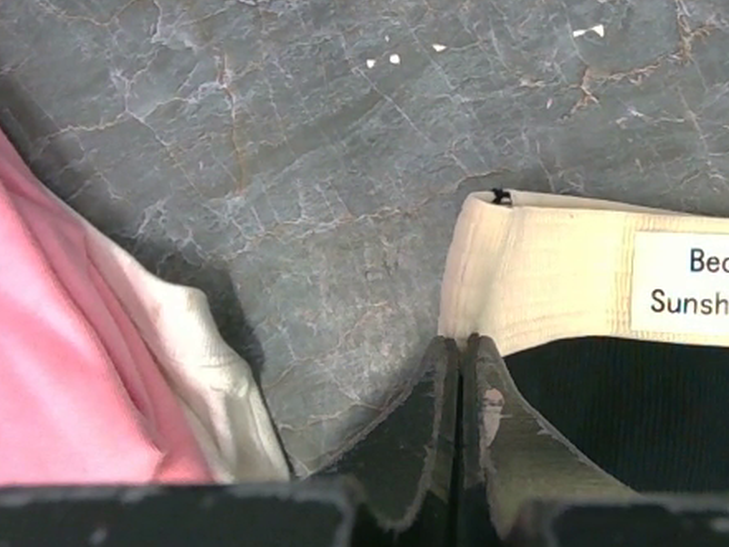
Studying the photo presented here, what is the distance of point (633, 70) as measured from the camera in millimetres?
199

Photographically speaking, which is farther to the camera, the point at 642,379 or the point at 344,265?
the point at 344,265

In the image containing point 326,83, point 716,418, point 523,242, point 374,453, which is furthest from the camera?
point 326,83

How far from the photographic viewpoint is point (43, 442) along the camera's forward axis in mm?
206

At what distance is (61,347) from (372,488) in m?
0.153

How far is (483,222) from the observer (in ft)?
0.533

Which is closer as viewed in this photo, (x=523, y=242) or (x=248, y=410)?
(x=523, y=242)

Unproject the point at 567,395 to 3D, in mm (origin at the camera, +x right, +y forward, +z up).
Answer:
(58, 198, -35)

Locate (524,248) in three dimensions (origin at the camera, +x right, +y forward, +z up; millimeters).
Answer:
(40, 175, 6)

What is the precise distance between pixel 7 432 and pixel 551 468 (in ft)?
0.578

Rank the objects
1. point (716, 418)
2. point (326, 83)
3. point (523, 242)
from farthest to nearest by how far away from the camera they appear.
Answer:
point (326, 83) > point (716, 418) > point (523, 242)

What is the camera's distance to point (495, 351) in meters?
0.131

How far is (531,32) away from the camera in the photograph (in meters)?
0.204

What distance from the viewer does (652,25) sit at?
0.197 m

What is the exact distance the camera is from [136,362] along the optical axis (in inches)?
8.48

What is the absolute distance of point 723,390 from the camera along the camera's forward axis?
194 mm

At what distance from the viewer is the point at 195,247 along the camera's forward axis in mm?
233

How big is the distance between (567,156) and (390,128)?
54mm

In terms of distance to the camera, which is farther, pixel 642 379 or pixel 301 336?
pixel 301 336

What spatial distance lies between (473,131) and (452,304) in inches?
2.78

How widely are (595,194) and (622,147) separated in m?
0.016

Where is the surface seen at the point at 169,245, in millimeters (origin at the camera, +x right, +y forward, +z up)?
(-60, 235, 9)

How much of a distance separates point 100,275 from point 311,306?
62mm
